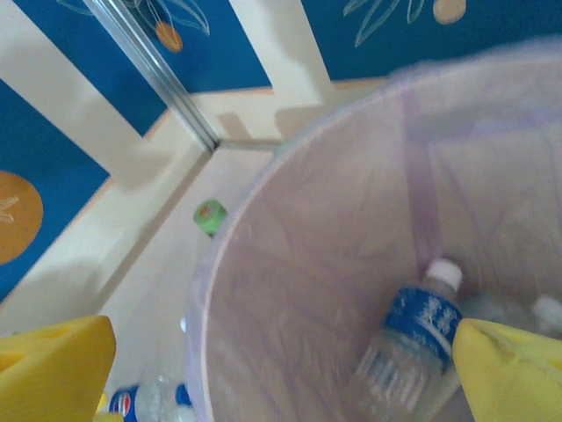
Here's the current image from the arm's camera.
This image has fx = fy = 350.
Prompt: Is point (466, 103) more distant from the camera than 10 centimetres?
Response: Yes.

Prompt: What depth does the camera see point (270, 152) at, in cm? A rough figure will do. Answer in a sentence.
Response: Looking through the camera, point (270, 152) is about 76 centimetres away.

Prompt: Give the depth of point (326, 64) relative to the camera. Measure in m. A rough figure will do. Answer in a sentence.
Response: The distance between the lens and point (326, 64) is 0.55 metres.

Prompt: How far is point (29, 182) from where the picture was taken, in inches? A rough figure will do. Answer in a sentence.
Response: From the lens, point (29, 182) is about 24 inches away.

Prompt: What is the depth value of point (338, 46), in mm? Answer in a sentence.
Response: Point (338, 46) is at a depth of 511 millimetres.

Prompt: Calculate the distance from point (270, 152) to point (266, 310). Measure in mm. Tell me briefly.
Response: Straight-line distance, point (270, 152) to point (266, 310): 578 millimetres.

